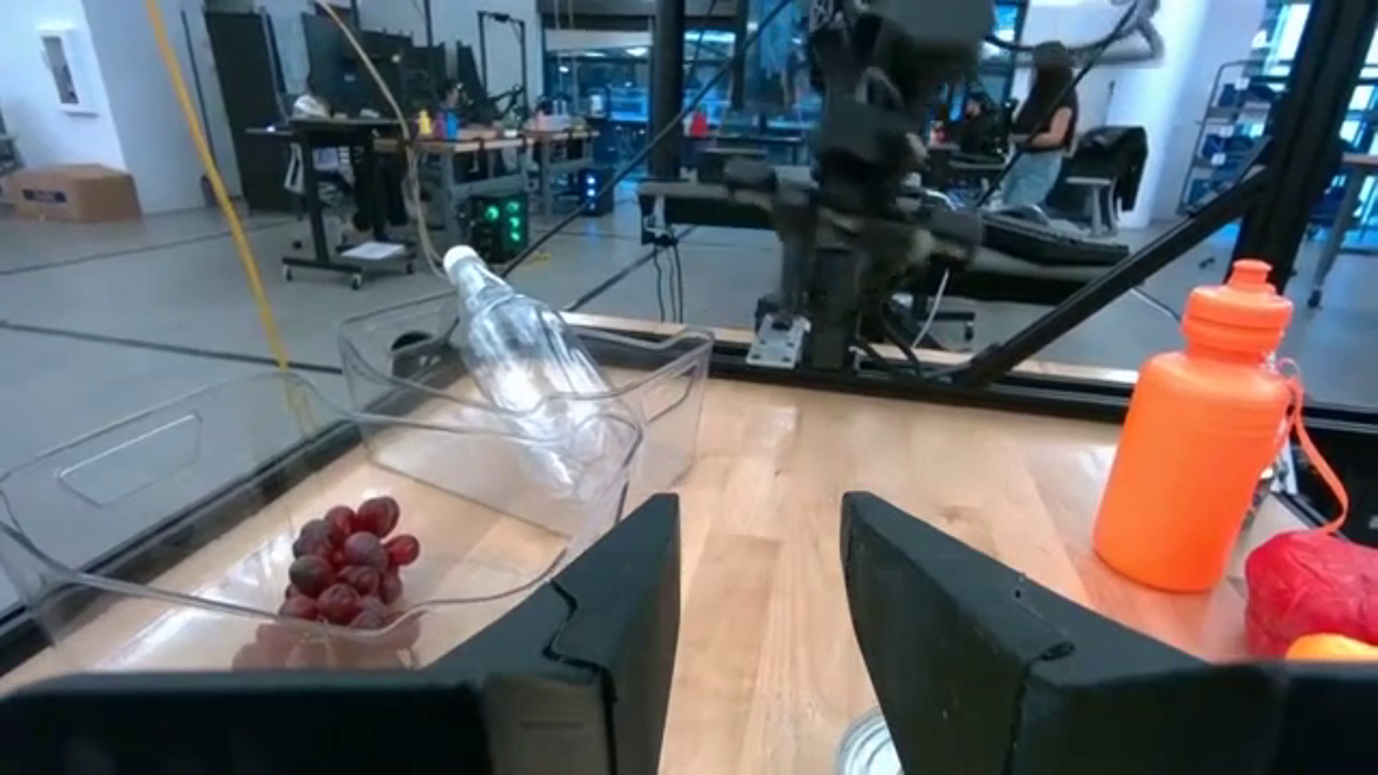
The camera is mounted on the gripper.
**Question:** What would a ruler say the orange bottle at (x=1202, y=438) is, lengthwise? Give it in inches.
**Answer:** 8 inches

